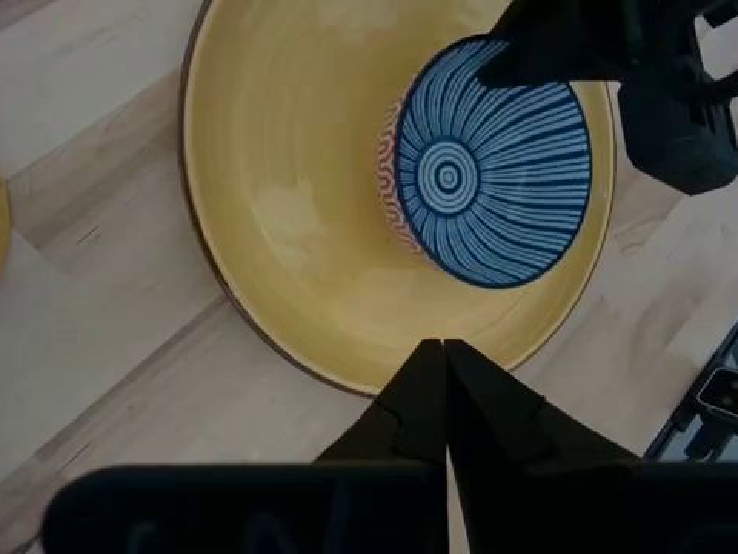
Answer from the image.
(1) distance the plate at <306, 231> and point <600, 280>
Measure in inches. Number only.
Solution: 9.2
(2) depth from camera for the plate at <306, 231>
Measure in inches. Number only.
Solution: 10.2
(3) between point <454, 194> and point <663, 260> which is further from camera
Solution: point <663, 260>
